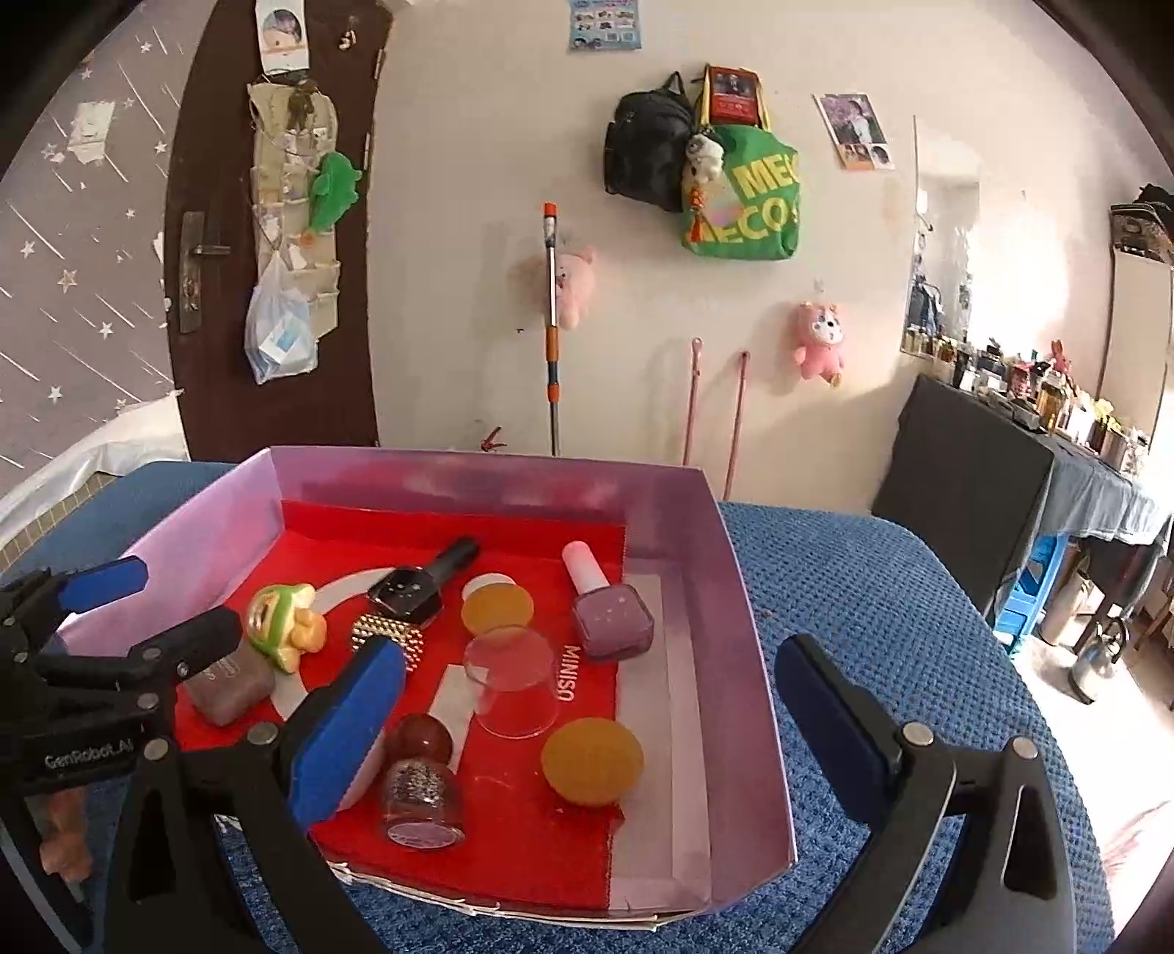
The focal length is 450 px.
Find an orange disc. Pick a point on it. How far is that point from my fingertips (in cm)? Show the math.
Where the fingertips would meet: pixel (592, 633), depth ≈ 12.9 cm
Orange disc: pixel (499, 604), depth ≈ 22.4 cm
Forward = object depth - fingertip depth = 22.4 - 12.9 = 9.5 cm
Right of the fingertips ≈ -4.7 cm
Down from the fingertips ≈ 1.2 cm
Total distance = √(forward² + right² + down²) = √(9.5² + (-4.7)² + 1.2²) = 10.7 cm
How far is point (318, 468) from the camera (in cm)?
27.8
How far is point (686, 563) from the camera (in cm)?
26.8
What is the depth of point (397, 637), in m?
0.19
